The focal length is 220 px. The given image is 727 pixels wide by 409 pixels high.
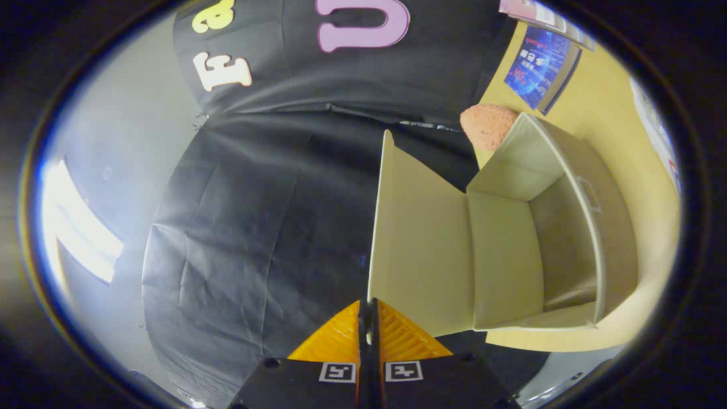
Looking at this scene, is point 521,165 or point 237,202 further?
point 237,202

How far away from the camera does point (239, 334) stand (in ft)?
1.524

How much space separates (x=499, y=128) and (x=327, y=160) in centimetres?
54.8

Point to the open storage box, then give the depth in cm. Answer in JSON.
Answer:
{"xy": [504, 250], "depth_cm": 26.9}

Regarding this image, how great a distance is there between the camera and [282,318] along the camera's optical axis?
50.1 centimetres

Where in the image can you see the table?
[629,144]

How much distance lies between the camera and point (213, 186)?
26.86 inches

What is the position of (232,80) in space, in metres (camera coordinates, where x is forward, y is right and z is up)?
(0.665, -0.578, 0.643)

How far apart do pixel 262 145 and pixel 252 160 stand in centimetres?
8.7

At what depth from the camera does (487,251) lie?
265 millimetres

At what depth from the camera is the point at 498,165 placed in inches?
10.89

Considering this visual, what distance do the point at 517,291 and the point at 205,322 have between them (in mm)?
845

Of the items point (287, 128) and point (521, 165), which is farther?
point (287, 128)

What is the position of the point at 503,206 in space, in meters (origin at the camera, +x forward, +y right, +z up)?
(0.316, 0.237, 0.000)

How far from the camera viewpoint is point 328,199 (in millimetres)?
666

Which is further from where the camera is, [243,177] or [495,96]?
[243,177]

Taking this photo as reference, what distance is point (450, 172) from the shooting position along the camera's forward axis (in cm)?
72.3

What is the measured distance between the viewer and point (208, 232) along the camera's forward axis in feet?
1.977

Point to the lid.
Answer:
(418, 250)

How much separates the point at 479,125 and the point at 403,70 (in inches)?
15.85
